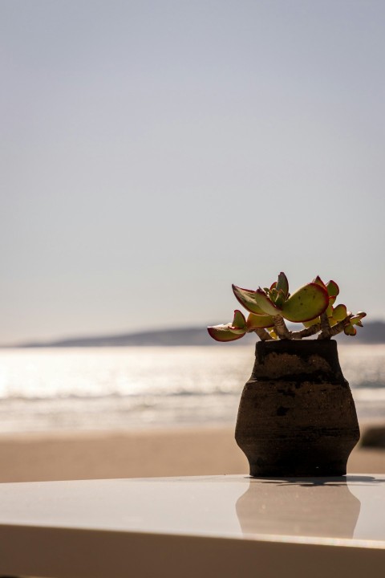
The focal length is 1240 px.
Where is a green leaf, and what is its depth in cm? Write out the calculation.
Position in the image: (305, 303)
Edges: (284, 316), (326, 291)
Size in the image = sqrt((326 - 284)^2 + (316 - 291)^2) = 49 px
Physical size: about 3.9 cm
Distance = focal length * physical size / size in the image = 1240 * 3.9 / 49 = 98.7 cm
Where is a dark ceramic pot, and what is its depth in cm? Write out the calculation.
Position in the image: (297, 412)
Edges: (296, 341), (296, 476)
Size in the image = 476 - 341 = 135 px
Physical size: about 10.8 cm
Distance = focal length * physical size / size in the image = 1240 * 10.8 / 135 = 99.2 cm
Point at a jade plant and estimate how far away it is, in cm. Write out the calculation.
Position in the image: (289, 310)
Edges: (208, 327), (365, 313)
Size in the image = sqrt((365 - 208)^2 + (327 - 313)^2) = 158 px
Physical size: about 12.8 cm
Distance = focal length * physical size / size in the image = 1240 * 12.8 / 158 = 100.5 cm
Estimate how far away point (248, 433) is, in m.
1.000
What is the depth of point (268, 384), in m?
0.992
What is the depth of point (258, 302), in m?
0.964
